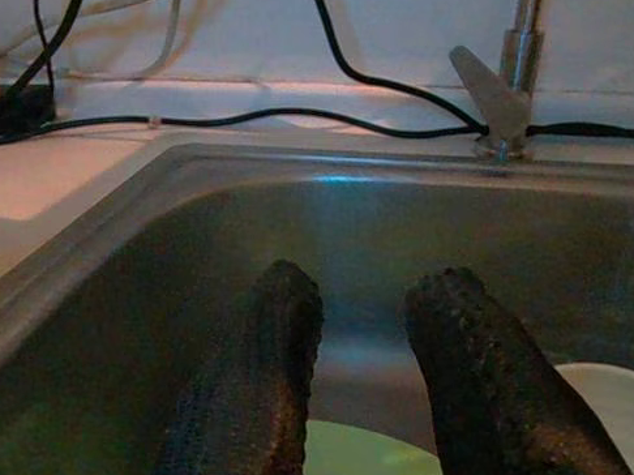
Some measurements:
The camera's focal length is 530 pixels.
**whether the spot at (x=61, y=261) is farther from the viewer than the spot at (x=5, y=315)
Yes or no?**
Yes

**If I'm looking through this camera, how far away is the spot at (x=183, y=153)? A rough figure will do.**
0.41 meters

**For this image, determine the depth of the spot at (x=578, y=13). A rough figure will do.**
0.38 meters

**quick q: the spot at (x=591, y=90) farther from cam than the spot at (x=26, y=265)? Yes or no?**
Yes

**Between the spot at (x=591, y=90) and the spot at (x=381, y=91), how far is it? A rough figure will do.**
0.17 meters

